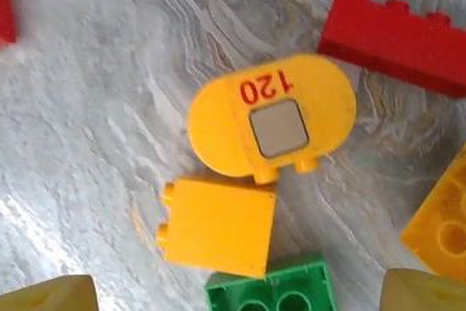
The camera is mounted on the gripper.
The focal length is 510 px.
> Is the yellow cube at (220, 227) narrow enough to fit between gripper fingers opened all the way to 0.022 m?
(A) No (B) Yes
(A) No
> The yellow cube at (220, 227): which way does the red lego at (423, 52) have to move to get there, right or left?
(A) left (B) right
(A) left
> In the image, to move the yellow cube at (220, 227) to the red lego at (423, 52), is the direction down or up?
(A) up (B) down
(A) up
